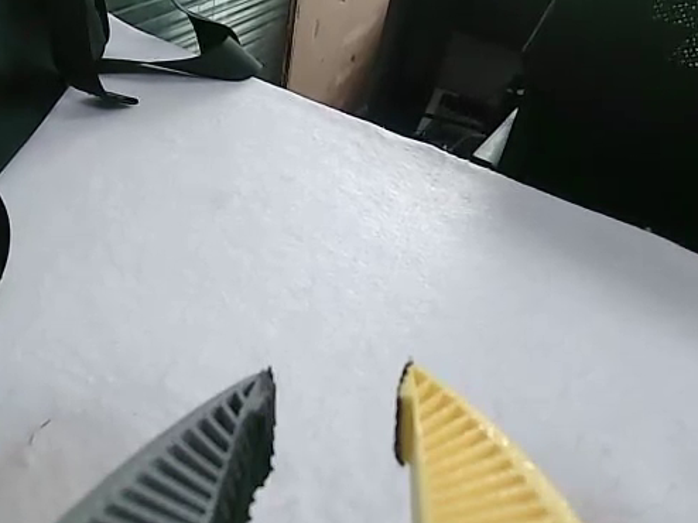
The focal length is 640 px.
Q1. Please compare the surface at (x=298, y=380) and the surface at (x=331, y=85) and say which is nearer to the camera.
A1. I'd say the surface at (x=298, y=380).

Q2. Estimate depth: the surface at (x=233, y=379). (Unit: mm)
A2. The surface at (x=233, y=379) sits about 293 mm away.

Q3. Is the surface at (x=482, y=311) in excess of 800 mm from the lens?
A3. No

